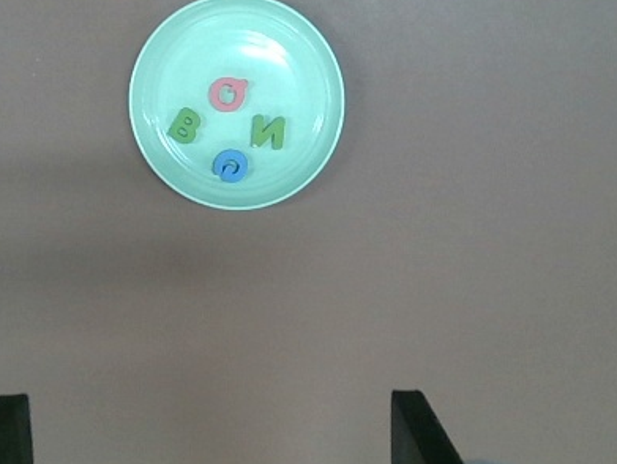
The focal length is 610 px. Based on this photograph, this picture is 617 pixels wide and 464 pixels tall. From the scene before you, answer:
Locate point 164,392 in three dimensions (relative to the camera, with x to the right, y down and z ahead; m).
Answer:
(-0.153, 0.169, 0.650)

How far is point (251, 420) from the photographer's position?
66.3 cm

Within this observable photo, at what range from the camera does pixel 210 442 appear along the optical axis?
2.192ft

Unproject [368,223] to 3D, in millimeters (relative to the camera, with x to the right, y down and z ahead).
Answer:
(58, -10, 612)

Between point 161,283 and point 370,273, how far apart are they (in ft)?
0.69

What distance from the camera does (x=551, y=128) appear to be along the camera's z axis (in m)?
0.60

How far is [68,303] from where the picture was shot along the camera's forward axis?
618 millimetres

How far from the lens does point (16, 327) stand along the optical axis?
2.040ft

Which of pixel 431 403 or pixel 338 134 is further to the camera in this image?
pixel 431 403

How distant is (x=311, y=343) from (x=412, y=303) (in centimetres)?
11.0

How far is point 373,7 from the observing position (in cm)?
55.6

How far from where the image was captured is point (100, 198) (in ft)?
1.94

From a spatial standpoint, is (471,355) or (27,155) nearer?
(27,155)

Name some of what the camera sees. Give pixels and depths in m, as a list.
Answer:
- mint green plate (164, 62): 0.548 m

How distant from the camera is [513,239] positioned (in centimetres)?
62.4

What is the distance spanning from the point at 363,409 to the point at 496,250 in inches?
8.48

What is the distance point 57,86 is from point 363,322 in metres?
0.38

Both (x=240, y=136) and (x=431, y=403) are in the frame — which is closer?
(x=240, y=136)
